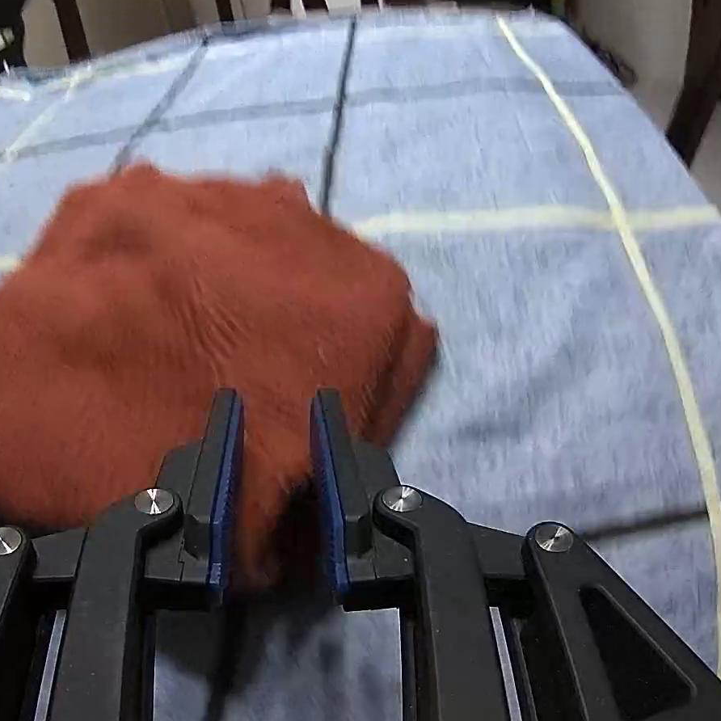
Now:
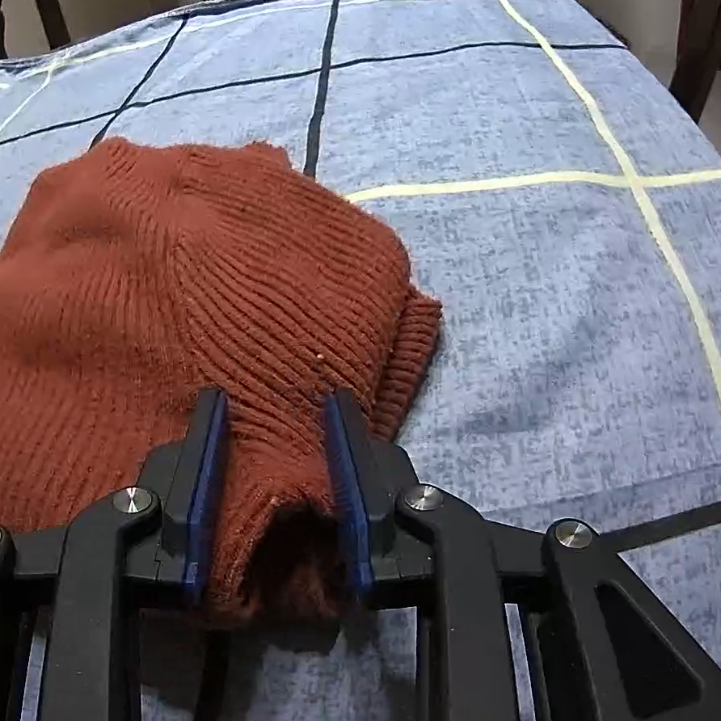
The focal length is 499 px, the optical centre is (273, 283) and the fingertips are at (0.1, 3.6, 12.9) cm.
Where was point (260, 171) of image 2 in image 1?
[276, 199]
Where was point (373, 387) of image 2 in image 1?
[374, 397]
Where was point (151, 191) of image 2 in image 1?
[174, 212]
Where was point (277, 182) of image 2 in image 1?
[291, 210]
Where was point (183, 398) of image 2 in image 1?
[204, 403]
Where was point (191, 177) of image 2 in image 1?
[212, 201]
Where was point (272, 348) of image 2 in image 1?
[285, 360]
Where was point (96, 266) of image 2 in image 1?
[122, 277]
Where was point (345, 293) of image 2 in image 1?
[351, 312]
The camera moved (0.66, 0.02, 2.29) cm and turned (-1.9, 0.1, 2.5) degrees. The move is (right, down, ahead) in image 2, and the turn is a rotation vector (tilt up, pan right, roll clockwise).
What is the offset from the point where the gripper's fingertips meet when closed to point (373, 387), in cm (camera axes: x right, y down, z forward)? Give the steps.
Same point in image 1: (374, 397)
Lens distortion: too large to triangulate
Depth by eye: about 14.0 cm
Right of the camera = (x - centre x) * depth / focal length = (373 - 273) * 14.0 / 499 = 2.8 cm
Down from the camera = (y - centre y) * depth / focal length = (387 - 283) * 14.0 / 499 = 2.9 cm
Offset = (right, down, depth) - fingertips = (2.8, 2.9, 14.0) - (0.1, 3.6, 12.9) = (2.7, -0.7, 1.1) cm
Would closing now pinch that exact spot? maybe
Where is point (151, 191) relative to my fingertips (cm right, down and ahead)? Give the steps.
Same point in image 1: (174, 212)
Lens distortion: too large to triangulate
Depth by eye: about 20.5 cm
Right of the camera: about -5.2 cm
Down from the camera: about -3.9 cm
Offset = (right, down, depth) - fingertips = (-5.2, -3.9, 20.5) - (0.1, 3.6, 12.9) = (-5.3, -7.5, 7.6) cm
Would closing now pinch that exact spot? no
